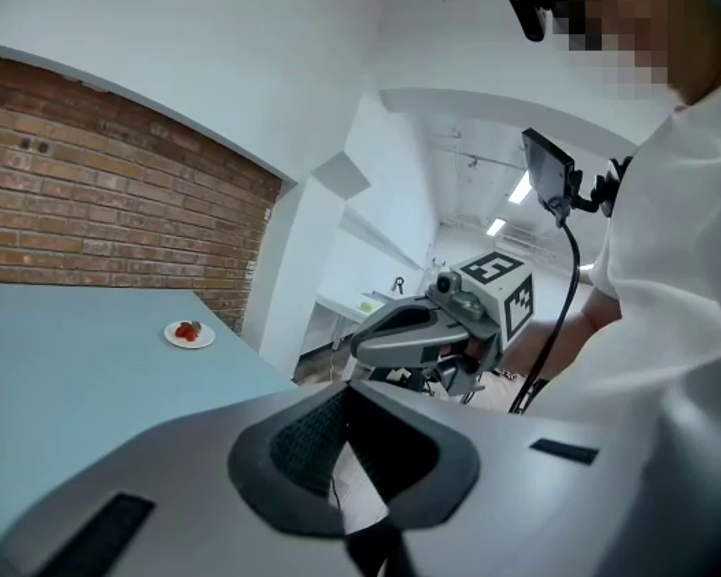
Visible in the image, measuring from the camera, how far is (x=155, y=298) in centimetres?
51.3

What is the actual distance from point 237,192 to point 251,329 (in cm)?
70.3

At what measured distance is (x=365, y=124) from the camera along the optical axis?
91.4 centimetres

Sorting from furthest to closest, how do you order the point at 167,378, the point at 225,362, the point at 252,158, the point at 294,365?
the point at 294,365, the point at 252,158, the point at 225,362, the point at 167,378

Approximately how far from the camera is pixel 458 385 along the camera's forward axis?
204mm

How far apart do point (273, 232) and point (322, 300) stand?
24.41 inches

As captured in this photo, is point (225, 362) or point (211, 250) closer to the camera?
point (225, 362)

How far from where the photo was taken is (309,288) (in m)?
1.22

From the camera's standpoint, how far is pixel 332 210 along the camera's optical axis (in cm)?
114.3

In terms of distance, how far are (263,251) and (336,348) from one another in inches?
61.28

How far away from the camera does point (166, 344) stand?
15.09 inches

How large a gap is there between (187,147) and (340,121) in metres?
0.70

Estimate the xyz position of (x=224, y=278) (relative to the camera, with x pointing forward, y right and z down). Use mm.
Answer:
(829, -620, -42)

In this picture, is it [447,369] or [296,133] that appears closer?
[447,369]

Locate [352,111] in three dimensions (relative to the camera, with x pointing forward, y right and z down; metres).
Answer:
(0.823, -0.025, -0.866)

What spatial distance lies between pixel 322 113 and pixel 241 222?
2.277ft

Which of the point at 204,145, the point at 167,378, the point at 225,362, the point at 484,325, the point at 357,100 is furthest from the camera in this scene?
the point at 357,100

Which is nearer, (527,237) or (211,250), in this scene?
(211,250)

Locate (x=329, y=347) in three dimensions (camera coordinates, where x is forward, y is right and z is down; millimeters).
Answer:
(2233, -339, 659)

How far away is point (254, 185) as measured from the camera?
2.582 ft

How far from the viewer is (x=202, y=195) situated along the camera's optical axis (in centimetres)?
60.4

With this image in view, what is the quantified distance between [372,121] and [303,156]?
0.45 meters

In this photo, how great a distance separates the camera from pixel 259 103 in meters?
0.57
